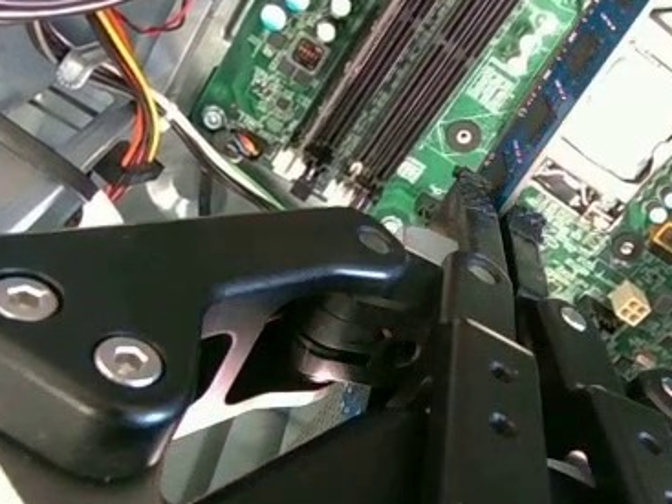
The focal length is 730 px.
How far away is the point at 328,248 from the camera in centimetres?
10.8

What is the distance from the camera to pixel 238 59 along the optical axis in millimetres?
245

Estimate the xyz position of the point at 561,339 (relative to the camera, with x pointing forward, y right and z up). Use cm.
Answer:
(11.3, 3.6, -1.4)

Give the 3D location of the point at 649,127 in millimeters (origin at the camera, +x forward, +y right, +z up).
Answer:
(229, 103, 41)

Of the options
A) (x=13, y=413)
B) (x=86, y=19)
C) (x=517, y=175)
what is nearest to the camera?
(x=13, y=413)

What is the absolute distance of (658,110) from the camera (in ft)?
0.74

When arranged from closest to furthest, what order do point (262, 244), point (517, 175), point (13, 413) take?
point (13, 413), point (262, 244), point (517, 175)

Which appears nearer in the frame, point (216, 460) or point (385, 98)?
point (385, 98)

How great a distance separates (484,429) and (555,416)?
0.03m

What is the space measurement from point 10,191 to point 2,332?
0.12 metres

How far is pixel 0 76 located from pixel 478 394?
7.30 inches

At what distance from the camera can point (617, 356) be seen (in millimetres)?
282

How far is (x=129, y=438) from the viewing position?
7.1 cm

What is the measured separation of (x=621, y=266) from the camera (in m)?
0.26

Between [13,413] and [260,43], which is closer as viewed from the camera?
[13,413]

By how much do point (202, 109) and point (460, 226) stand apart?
13.6 cm

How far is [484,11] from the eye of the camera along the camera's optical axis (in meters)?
0.22

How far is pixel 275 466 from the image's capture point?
7.4 cm

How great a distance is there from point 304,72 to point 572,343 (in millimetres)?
154

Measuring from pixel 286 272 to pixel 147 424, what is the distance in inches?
1.32

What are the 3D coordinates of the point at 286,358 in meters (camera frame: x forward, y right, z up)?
(0.111, -0.007, -0.016)

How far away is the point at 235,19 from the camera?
0.798 feet

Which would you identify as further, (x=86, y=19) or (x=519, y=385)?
(x=86, y=19)
